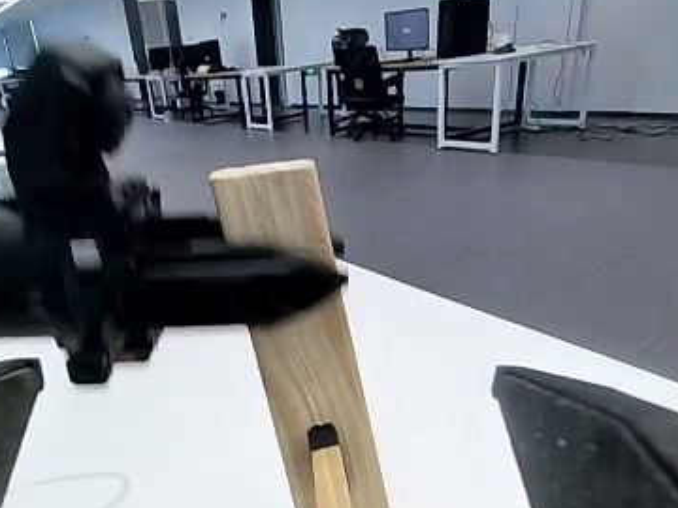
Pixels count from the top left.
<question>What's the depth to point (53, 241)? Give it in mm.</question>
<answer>201mm</answer>
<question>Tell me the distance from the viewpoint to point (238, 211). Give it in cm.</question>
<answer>20.6cm</answer>
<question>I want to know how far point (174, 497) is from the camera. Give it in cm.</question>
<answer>37.7cm</answer>
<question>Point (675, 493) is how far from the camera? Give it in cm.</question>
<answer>6.5cm</answer>
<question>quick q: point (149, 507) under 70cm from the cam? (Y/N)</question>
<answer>Y</answer>
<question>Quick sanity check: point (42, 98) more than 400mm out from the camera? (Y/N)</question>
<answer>N</answer>
